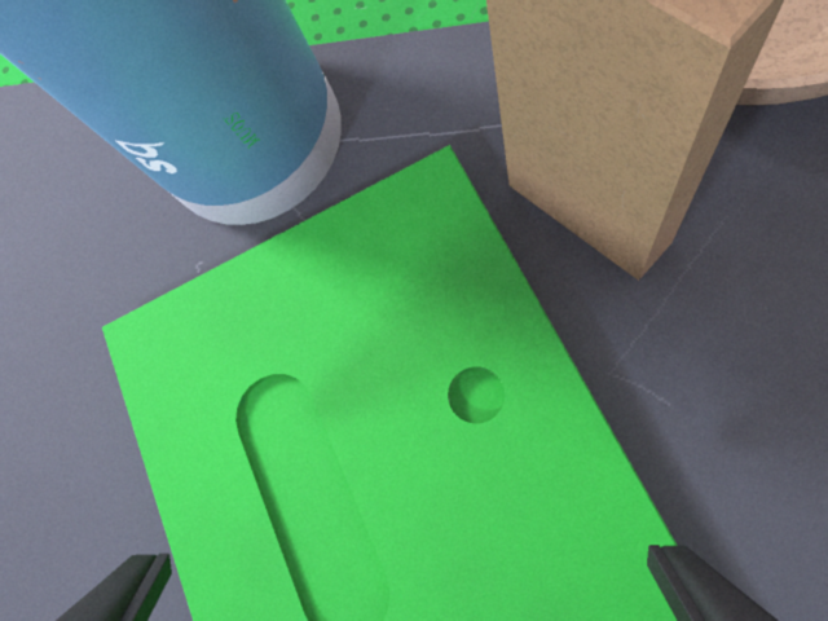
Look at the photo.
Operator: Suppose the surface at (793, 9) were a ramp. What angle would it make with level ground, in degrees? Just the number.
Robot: 0
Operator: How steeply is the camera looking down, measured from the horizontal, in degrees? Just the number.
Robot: 71
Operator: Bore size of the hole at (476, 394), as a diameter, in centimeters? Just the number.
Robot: 1.5
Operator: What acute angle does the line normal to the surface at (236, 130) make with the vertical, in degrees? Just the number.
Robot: 90
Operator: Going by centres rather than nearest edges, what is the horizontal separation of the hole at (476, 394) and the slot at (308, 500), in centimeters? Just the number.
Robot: 5.3
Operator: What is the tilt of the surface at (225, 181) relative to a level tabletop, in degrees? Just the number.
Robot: 90
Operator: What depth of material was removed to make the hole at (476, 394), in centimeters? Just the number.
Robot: 0.4
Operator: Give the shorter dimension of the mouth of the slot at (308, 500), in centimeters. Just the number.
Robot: 2.3
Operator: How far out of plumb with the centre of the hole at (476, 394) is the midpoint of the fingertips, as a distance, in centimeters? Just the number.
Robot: 4.1
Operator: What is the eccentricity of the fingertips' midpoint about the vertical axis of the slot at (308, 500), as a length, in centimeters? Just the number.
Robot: 3.5
